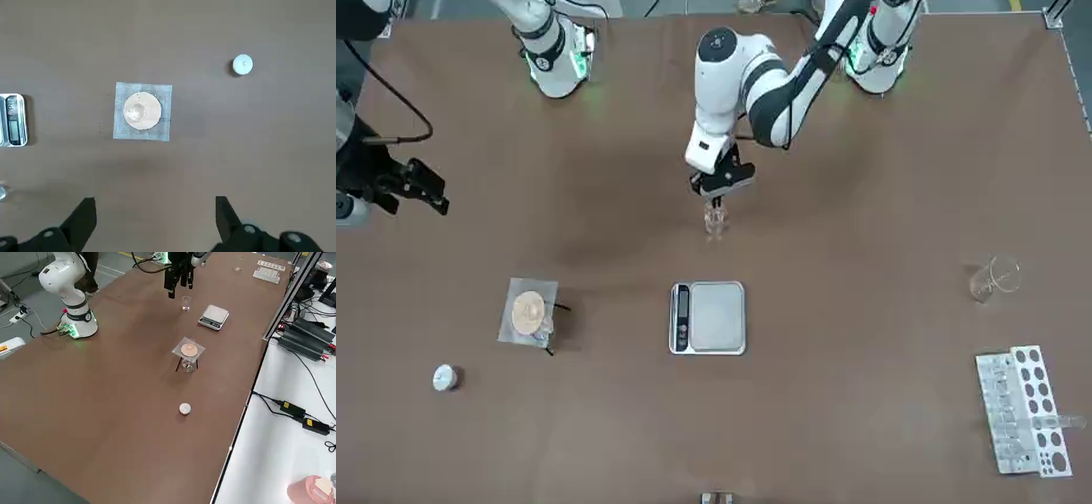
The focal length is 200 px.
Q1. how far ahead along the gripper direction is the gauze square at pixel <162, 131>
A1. Roughly 305 millimeters ahead of the tips.

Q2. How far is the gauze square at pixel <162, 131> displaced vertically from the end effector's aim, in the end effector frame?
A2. Should be 9 millimeters up.

